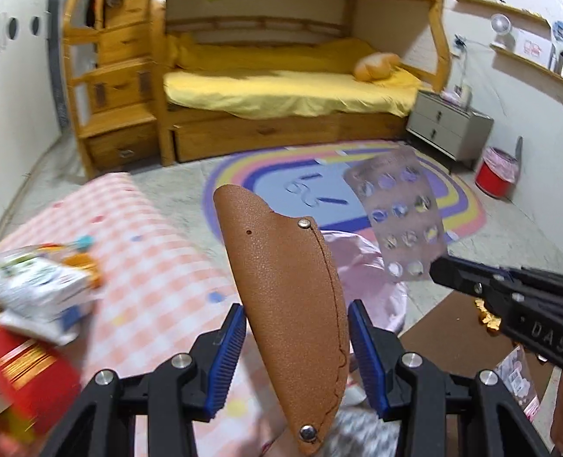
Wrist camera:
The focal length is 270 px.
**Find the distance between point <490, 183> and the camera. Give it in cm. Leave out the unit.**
130.1

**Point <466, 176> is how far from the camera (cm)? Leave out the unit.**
148.3

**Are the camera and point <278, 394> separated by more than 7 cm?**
Yes

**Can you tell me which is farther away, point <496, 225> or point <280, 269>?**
point <496, 225>

